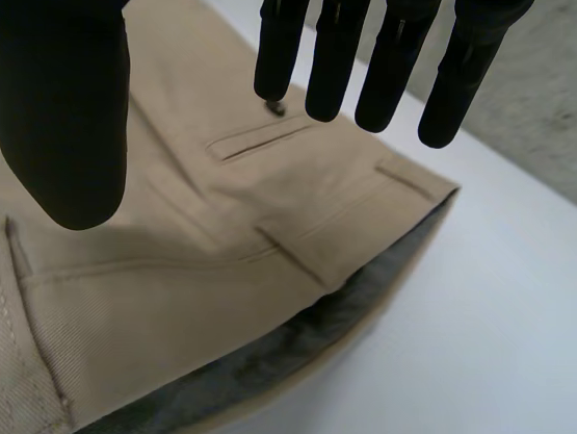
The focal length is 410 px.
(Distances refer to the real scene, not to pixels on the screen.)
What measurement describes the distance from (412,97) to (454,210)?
0.269m

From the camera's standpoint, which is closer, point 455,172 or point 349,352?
point 349,352

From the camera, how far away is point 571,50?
463mm

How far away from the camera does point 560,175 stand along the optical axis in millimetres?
506

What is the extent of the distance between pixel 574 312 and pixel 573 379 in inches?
2.93

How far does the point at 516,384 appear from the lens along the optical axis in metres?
0.237

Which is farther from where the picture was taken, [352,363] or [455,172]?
[455,172]

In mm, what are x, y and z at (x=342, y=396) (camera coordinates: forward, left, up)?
(188, -24, -81)

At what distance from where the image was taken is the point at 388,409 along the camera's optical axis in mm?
193

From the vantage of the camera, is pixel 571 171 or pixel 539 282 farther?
pixel 571 171

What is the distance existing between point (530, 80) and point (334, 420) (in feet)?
1.605

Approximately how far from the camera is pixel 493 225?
14.64 inches

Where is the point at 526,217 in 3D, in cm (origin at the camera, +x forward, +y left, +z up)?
(41.3, -23.7, 0.0)

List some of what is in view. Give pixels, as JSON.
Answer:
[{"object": "waistband", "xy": [156, 312]}]

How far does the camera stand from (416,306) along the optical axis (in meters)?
0.250

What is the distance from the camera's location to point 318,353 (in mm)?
193

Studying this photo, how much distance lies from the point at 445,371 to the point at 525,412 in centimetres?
4.9

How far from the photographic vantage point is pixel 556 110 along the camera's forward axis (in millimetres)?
489
